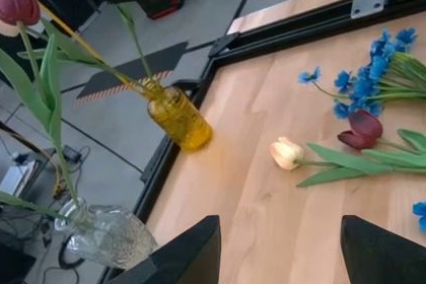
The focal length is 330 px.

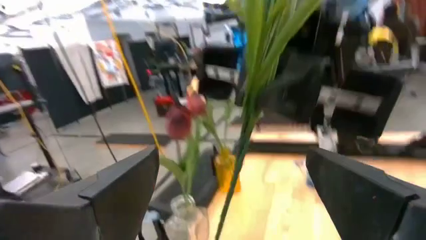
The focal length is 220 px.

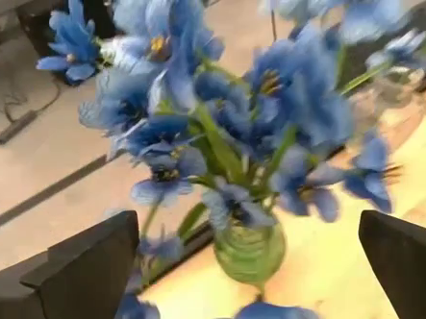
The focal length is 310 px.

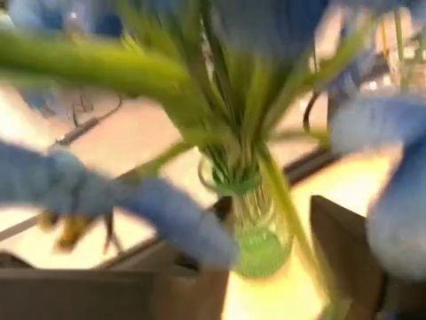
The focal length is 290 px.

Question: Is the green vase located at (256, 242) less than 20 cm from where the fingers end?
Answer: yes

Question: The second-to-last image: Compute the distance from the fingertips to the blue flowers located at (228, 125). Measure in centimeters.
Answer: Something like 8.8 cm.

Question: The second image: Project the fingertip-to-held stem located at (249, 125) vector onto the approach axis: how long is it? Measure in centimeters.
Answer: 5.3 cm in the pointing direction.

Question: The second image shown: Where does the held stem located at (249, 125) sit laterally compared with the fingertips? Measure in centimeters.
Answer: It's 1.6 cm right.

